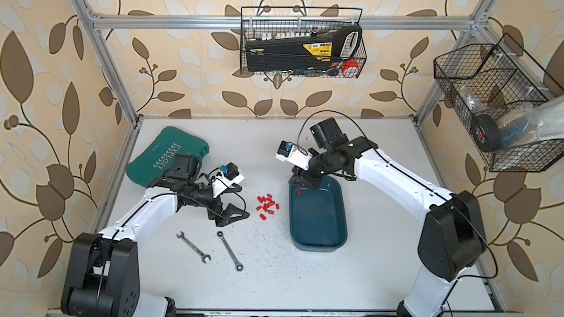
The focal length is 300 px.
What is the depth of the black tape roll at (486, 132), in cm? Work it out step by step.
Physical span ≈ 8.5 cm
Opposite edges: (477, 115), (495, 149)
Span in pixels = √((495 − 477)² + (149 − 115)²) = 38 px
Depth = focal length × physical span / span in pixels = 300 × 8.5 / 38 = 67.1 cm
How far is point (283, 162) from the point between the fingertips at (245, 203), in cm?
15.7
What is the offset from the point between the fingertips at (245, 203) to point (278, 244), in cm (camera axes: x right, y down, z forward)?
9.6, 13.8, 7.5
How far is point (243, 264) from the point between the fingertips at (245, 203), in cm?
19.0
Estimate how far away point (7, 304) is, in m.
0.65
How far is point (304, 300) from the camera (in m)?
0.81
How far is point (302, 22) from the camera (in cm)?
91.9
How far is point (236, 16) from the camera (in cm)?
92.1
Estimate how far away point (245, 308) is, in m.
0.80
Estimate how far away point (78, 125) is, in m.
0.91
